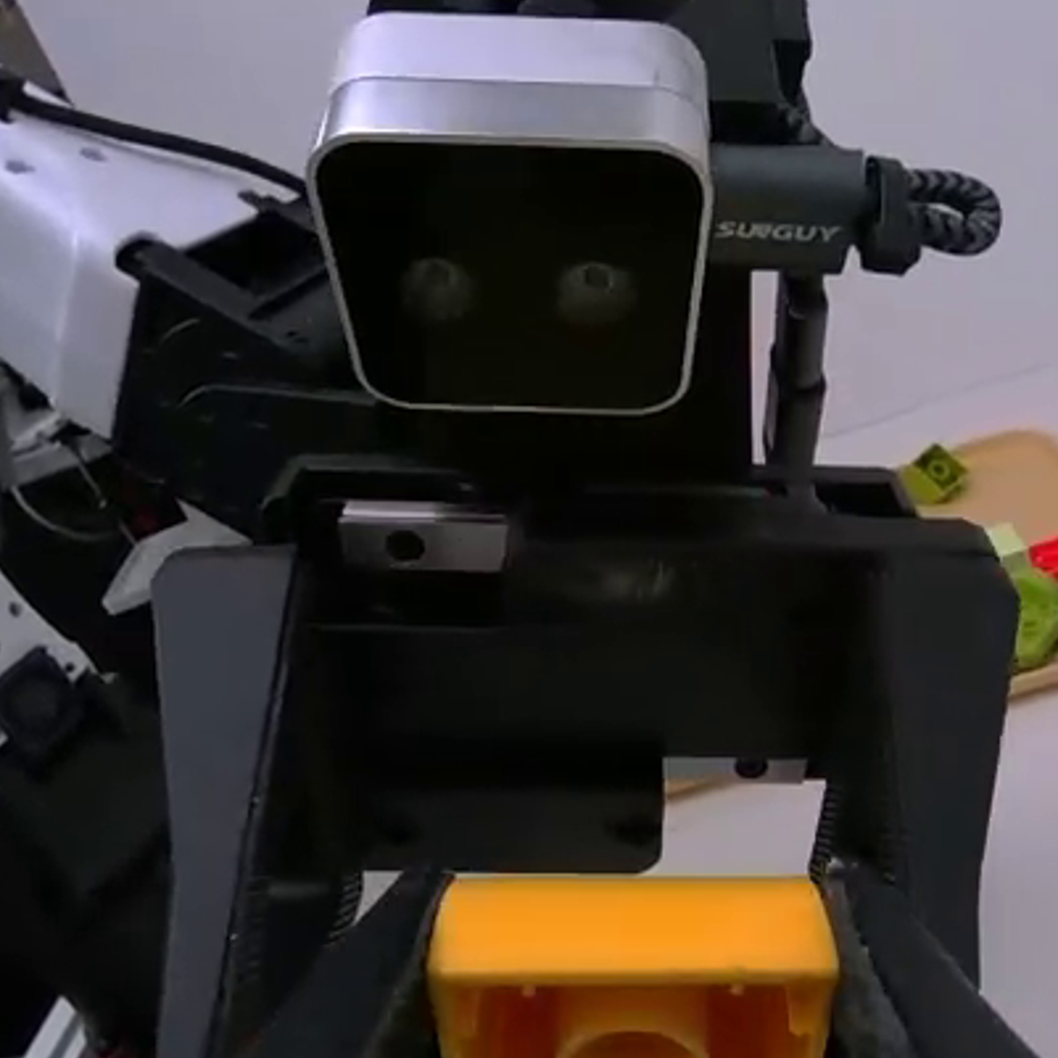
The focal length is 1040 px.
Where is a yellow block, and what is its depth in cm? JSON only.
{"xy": [623, 1014], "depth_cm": 8.0}
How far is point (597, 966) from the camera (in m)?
0.077
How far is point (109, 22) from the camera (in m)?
0.683
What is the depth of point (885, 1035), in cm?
6.7
